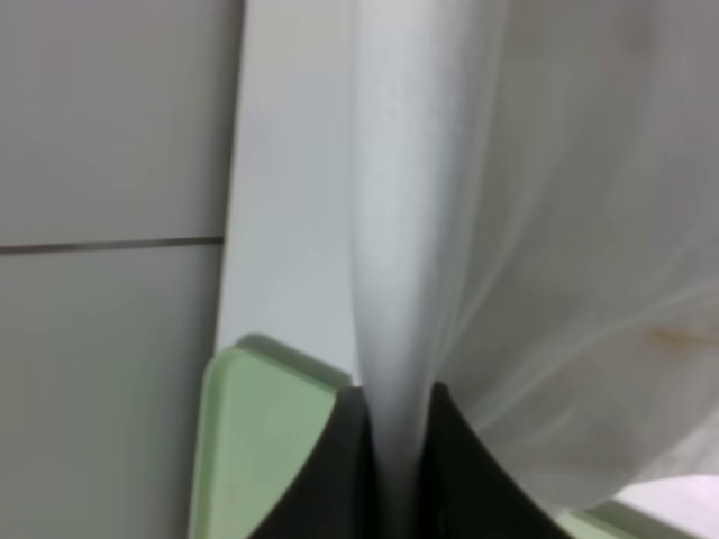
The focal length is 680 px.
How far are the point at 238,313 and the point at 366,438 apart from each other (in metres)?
0.415

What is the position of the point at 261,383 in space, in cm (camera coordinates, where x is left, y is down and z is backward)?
(7.5, 7.9, -48.8)

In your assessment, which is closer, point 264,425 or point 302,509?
point 302,509

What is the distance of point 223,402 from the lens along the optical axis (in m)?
0.524

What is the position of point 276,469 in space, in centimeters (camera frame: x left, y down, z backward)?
(6.2, 13.7, -47.7)

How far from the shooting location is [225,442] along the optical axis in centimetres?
52.3

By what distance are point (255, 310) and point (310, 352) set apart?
6.6 cm

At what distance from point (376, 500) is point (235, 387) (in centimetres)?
42.3

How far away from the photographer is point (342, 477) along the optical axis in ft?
0.302

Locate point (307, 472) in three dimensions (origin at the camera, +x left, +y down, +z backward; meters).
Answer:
(0.008, 0.027, -0.094)

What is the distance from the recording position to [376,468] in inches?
4.19

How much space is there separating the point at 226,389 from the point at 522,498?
45.5cm

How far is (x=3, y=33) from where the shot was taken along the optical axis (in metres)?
0.361

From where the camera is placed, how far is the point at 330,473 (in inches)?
3.67

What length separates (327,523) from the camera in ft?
0.270

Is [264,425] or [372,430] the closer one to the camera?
[372,430]

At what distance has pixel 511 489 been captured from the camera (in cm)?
9.0

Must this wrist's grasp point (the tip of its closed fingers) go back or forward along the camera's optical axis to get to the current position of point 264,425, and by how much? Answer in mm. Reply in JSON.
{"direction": "forward", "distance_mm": 363}

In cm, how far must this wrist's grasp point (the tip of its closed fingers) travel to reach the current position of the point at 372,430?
1.8

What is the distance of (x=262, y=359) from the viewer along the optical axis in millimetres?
487

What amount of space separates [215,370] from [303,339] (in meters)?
0.107

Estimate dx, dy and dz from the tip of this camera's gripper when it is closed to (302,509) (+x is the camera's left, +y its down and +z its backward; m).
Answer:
(0.011, -0.001, 0.038)

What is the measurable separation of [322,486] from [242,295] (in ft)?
1.384
